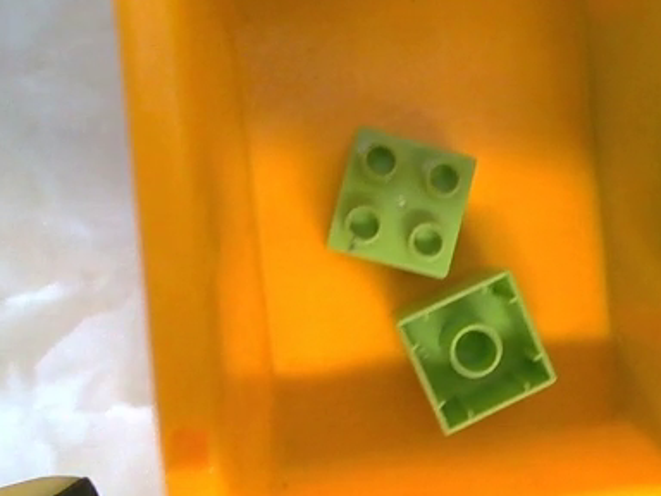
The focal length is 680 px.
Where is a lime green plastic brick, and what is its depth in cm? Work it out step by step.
Pixel: (403, 186)
Endpoints: (340, 187), (462, 220)
Apparent span = √((462 - 340)² + (220 - 187)²) = 126 px
Actual span ≈ 3.1 cm
Depth = focal length · actual span / apparent span = 680 · 3.1 / 126 = 16.7 cm
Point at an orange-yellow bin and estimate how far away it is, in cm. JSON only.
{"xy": [572, 18], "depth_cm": 19.2}
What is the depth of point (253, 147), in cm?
18.2
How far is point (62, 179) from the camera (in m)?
0.178
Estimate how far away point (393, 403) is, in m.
0.191
